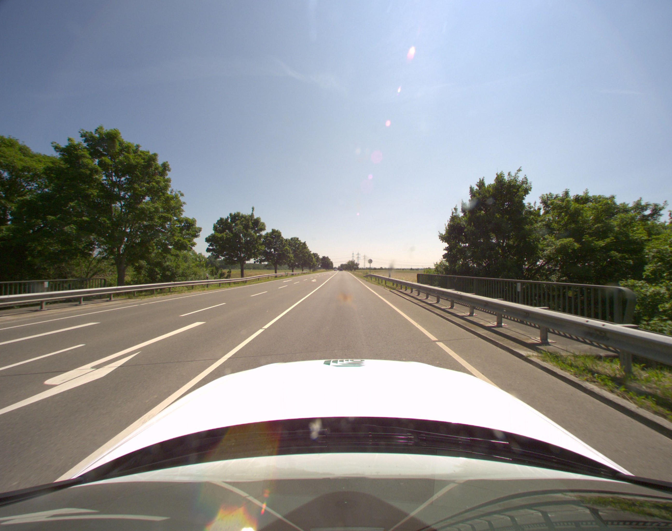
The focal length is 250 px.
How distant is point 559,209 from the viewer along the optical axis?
48.8 feet

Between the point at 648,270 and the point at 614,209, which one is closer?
the point at 648,270

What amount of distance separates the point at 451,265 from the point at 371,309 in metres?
16.7

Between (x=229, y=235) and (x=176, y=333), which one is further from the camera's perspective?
(x=229, y=235)

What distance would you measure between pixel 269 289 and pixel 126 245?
8939 millimetres

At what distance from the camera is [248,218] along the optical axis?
3079 centimetres

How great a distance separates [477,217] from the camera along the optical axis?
717 inches

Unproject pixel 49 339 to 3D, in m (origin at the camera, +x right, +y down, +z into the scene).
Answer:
(-6.54, 1.66, 5.65)

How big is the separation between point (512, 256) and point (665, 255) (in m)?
11.6

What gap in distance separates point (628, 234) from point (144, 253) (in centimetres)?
2719

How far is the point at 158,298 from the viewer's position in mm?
13861

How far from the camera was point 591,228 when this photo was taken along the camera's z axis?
13.3 meters

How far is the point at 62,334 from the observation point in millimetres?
6006

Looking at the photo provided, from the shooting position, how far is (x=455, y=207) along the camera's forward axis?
19820 mm

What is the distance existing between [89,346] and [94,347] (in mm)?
199

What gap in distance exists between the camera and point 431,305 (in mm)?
9074

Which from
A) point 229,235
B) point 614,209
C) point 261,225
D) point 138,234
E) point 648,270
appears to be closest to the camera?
point 648,270

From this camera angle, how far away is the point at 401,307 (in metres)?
9.33

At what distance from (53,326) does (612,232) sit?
23614 mm

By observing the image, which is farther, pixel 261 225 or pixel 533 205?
pixel 261 225

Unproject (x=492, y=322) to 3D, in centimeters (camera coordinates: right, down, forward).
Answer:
(367, 140, 607)

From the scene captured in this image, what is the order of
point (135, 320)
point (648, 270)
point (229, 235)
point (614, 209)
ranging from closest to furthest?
point (135, 320), point (648, 270), point (614, 209), point (229, 235)

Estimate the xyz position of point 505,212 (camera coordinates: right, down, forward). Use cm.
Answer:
(1175, -362, 1798)
